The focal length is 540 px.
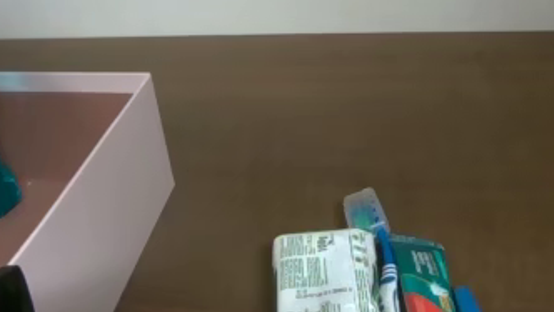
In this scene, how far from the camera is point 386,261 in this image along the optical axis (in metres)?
0.31

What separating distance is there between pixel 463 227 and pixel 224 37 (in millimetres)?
382

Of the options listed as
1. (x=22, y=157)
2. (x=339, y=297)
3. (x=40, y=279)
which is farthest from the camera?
(x=22, y=157)

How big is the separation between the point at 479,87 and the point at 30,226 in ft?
1.28

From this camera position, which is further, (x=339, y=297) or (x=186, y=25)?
(x=186, y=25)

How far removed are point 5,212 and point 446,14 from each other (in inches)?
18.58

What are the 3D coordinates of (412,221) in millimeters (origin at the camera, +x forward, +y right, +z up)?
(358, 89, -42)

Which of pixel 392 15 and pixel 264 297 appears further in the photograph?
pixel 392 15

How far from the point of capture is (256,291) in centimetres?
32.3

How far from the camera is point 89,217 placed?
0.917 feet

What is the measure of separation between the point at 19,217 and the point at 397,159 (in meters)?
0.28

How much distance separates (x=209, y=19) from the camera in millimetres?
629

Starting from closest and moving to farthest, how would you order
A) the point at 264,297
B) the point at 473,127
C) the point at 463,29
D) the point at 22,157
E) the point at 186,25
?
the point at 264,297
the point at 22,157
the point at 473,127
the point at 463,29
the point at 186,25

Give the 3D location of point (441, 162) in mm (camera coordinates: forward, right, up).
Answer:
(406, 124, -4)

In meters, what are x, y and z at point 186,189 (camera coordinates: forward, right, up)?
(0.405, -0.066, -0.023)

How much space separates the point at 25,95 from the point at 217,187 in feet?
0.48

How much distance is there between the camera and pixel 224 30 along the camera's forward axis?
63.6 cm

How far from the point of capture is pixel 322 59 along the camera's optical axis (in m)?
0.57

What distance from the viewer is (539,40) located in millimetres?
565

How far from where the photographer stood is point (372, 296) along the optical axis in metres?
0.27

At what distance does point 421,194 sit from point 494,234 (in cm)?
5.6

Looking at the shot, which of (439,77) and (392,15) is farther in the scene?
(392,15)

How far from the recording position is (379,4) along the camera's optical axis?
59.0cm
